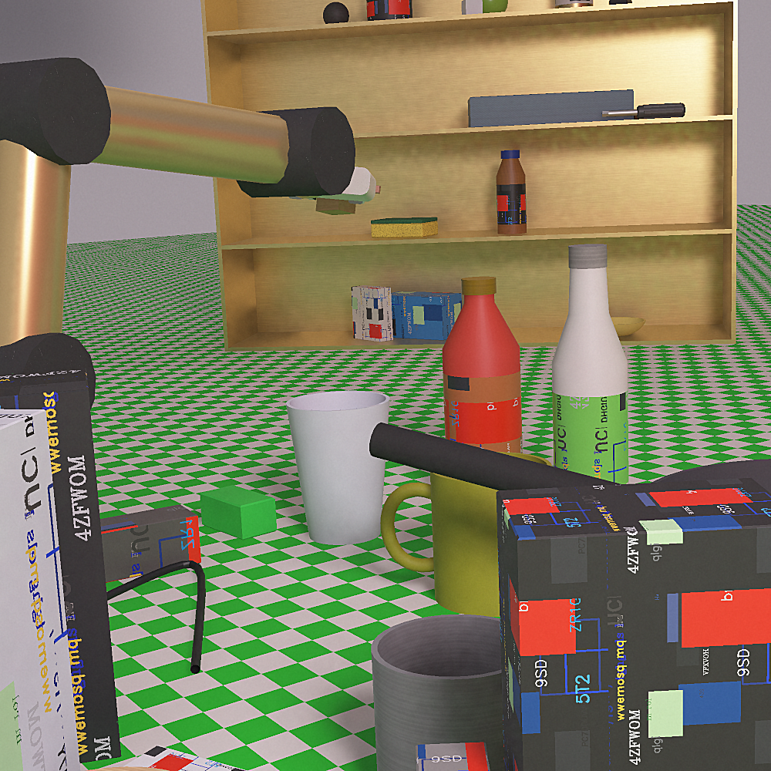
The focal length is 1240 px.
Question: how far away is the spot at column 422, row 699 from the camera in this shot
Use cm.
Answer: roughly 55.7 centimetres

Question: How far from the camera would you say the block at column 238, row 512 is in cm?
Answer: roughly 102.8 centimetres

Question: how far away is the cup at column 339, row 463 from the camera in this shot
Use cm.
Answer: roughly 98.6 centimetres

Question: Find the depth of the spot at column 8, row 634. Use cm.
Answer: roughly 54.3 centimetres

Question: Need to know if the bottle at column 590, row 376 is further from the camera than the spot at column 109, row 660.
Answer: yes

